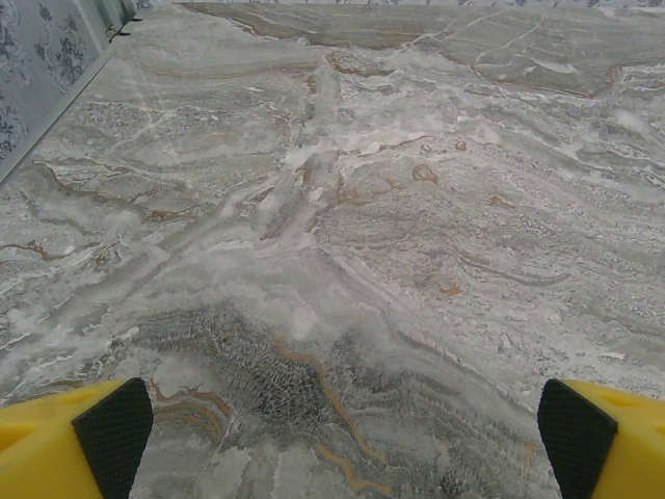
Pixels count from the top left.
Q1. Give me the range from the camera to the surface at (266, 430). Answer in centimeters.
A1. 14.7 centimeters

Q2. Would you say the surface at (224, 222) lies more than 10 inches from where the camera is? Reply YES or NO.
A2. NO

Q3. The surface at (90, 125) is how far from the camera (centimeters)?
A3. 26.4 centimeters

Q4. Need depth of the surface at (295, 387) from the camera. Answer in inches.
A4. 6.1 inches

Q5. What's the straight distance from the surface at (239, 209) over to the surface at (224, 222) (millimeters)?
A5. 11 millimeters

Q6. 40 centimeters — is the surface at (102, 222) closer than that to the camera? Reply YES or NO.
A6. YES

